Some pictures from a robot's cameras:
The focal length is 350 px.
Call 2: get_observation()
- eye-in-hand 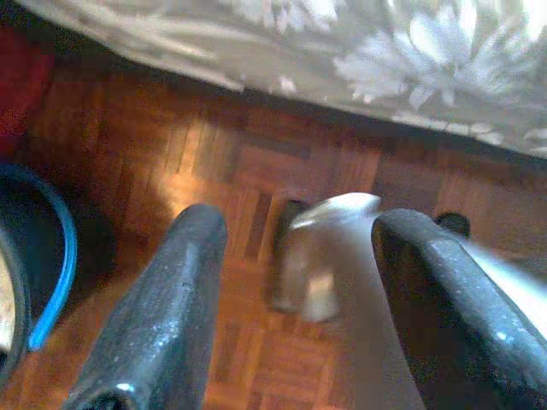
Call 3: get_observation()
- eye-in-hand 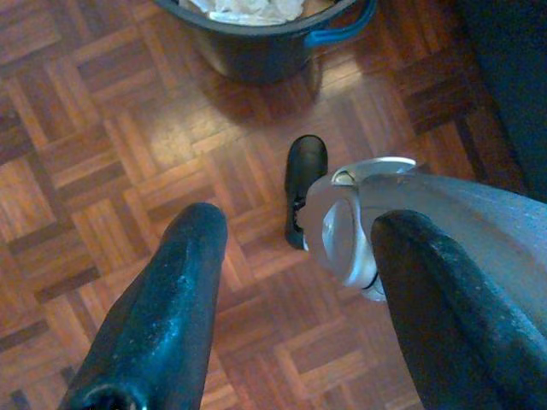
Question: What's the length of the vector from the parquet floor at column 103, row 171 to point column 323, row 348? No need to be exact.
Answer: About 21 inches.

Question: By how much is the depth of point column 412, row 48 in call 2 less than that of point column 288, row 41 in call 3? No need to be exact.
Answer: 3 inches.

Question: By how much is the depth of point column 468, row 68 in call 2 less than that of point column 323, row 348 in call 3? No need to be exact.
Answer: 14 inches.

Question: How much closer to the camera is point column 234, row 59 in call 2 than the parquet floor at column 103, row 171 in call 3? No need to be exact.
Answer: 10 inches.

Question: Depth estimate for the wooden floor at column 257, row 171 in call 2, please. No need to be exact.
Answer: About 25 inches.

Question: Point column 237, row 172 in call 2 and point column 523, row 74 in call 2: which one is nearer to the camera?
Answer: Point column 523, row 74 in call 2.

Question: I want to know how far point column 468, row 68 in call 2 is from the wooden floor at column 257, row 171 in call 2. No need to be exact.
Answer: About 16 inches.

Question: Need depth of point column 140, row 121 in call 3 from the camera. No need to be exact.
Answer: About 24 inches.

